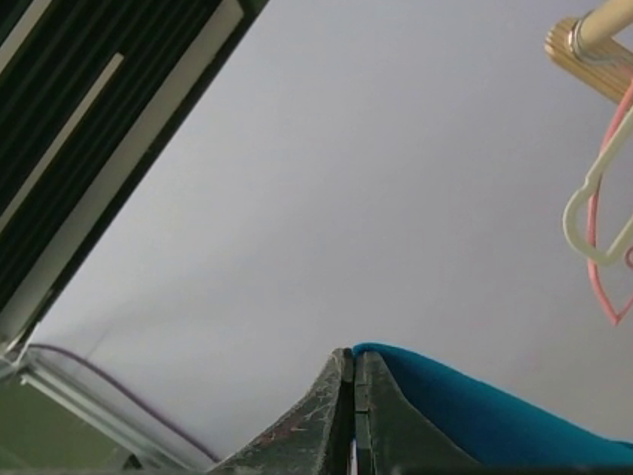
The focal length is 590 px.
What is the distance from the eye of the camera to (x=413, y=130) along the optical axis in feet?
2.76

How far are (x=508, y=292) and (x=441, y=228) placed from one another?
13.9 centimetres

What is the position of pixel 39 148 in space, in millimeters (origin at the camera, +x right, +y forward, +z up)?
(-1128, 2510, 363)

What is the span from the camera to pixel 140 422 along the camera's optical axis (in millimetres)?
868

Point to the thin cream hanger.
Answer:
(578,219)

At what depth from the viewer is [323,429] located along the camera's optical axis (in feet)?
0.28

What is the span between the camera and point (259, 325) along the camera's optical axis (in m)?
0.86

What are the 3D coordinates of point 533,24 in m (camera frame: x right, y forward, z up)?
(0.315, 0.829, 0.309)

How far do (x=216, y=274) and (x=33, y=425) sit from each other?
9.408ft

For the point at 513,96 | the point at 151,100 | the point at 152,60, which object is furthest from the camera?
the point at 151,100

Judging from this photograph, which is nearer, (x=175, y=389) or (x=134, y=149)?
(x=175, y=389)

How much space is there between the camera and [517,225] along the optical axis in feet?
2.74

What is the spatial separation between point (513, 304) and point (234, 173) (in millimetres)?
451

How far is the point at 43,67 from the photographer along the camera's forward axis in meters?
2.28

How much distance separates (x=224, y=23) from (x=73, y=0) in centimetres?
91.1

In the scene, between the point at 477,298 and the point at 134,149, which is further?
the point at 134,149

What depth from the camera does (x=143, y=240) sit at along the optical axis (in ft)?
2.87

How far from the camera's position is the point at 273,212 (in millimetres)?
857
